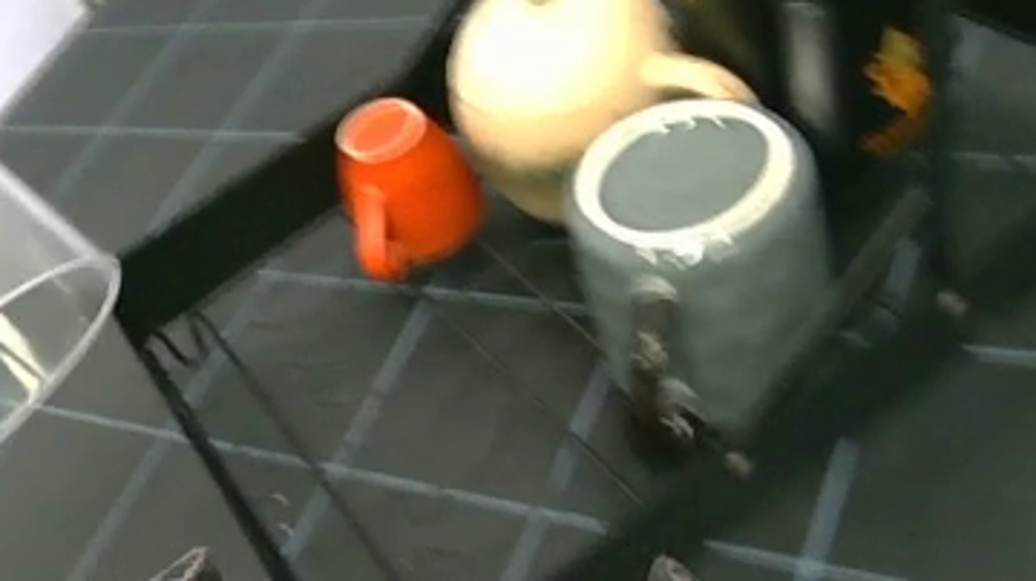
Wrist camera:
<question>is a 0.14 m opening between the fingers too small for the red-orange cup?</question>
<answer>no</answer>
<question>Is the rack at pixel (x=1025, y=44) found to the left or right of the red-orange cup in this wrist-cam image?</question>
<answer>right</answer>
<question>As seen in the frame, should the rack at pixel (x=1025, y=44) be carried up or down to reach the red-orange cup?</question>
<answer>down</answer>
